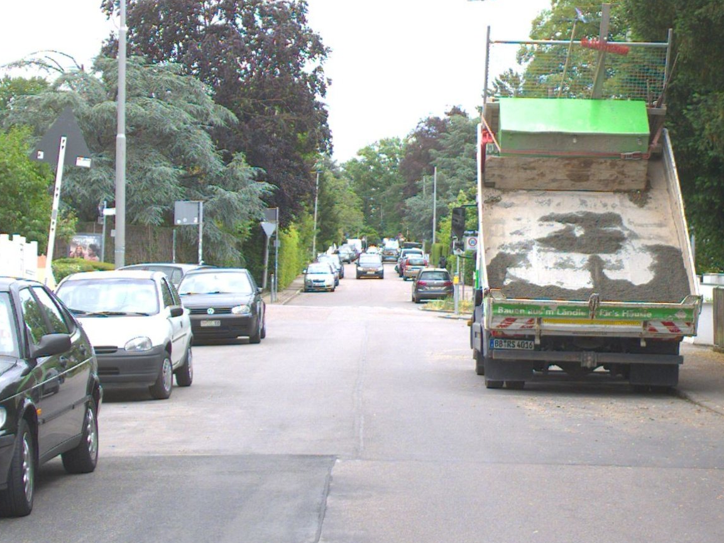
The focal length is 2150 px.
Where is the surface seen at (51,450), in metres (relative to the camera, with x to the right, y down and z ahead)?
(-1.90, 1.09, 13.22)

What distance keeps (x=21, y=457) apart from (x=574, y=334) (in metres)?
13.2

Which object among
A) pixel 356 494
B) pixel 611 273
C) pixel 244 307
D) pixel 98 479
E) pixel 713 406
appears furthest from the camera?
pixel 244 307

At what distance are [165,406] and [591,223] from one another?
656cm

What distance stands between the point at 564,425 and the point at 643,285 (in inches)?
207

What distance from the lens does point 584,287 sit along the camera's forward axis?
2536 centimetres

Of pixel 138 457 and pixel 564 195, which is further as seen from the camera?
pixel 564 195

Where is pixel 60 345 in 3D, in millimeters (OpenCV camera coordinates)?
(-1908, 470, 13648)

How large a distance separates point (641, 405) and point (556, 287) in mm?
2231

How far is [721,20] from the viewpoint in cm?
2841

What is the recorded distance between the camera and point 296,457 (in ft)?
55.0

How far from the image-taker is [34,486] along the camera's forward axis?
12681 mm

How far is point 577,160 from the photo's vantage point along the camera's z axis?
88.4 feet

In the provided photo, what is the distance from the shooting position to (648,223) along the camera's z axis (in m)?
26.6

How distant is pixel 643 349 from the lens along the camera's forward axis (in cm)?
2491

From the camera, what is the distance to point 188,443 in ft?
59.9

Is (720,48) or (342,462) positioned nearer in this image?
(342,462)

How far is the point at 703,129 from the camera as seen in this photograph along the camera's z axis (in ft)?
108

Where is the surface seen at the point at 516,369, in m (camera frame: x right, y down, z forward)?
(1.84, 1.15, 25.59)

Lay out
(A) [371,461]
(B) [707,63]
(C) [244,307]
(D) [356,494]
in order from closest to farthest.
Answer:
(D) [356,494] < (A) [371,461] < (B) [707,63] < (C) [244,307]

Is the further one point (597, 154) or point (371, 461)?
point (597, 154)

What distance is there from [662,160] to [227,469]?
40.7 ft

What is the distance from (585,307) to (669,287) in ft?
4.50
